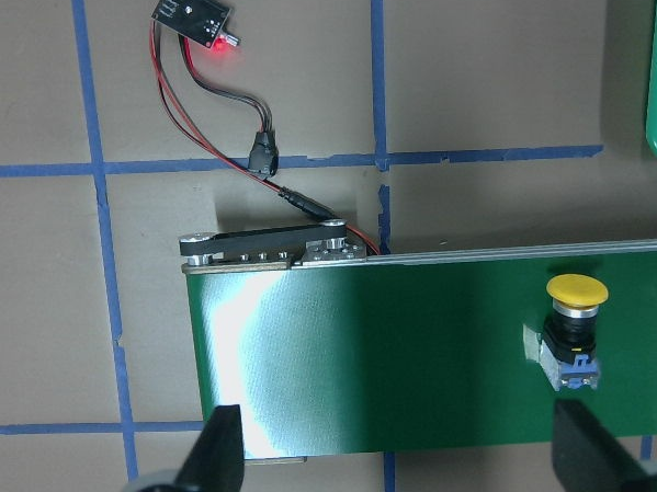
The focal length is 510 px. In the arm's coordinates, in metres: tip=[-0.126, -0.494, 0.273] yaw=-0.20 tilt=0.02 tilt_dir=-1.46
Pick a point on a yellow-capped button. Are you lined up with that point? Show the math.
Yellow-capped button: pixel (574, 289)
Going straight down, the gripper lands at: (371, 271)
Error right in the image ≈ 0.142 m
Error up in the image ≈ -0.014 m
Image right, in the arm's axes = (cos(yaw), sin(yaw)) = (cos(-0.20), sin(-0.20)) = (0.980, -0.199)
Image up, in the arm's axes = (-sin(yaw), cos(yaw)) = (0.199, 0.980)
Move = error right × image right + error up × image up = 0.142 × (0.980, -0.199) + (-0.014) × (0.199, 0.980) = (0.136, -0.042) m
New position = tip + move = (-0.126, -0.494) + (0.136, -0.042) = (0.010, -0.536) m
Length of the move = √(0.136² + (-0.042)²) = 0.142 m
Lined up (within 0.02 m)? 0.142 ≥ 0.02, so no
